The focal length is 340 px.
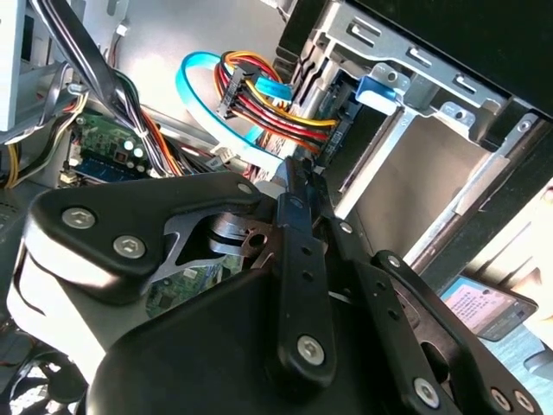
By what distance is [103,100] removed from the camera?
0.667 feet

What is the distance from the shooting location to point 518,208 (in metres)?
0.152

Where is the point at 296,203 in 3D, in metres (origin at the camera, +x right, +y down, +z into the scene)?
(0.007, -0.001, 0.120)

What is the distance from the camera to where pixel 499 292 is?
1.349 feet

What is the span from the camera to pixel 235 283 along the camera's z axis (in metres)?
0.081

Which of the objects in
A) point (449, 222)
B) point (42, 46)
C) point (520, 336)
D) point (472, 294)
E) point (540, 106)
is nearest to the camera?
point (540, 106)

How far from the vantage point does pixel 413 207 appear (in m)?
0.223

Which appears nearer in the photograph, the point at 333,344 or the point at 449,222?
the point at 333,344

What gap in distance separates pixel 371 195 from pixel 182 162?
15.3 cm

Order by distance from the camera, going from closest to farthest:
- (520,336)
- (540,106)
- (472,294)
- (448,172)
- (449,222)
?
1. (540,106)
2. (449,222)
3. (448,172)
4. (472,294)
5. (520,336)

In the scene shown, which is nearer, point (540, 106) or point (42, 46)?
point (540, 106)

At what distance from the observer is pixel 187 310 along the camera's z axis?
0.226 feet

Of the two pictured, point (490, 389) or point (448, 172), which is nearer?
point (490, 389)

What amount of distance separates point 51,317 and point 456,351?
0.099 m

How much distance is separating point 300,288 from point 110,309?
0.040 meters

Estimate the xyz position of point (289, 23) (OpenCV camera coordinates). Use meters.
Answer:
(0.005, -0.063, 0.118)

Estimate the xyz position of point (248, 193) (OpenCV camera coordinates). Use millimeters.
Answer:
(-9, -4, 113)

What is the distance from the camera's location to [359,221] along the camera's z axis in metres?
0.287

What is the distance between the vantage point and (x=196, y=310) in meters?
0.070

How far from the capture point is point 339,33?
4.72 inches

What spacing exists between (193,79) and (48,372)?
30.7 centimetres

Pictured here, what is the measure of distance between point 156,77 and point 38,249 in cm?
25.5
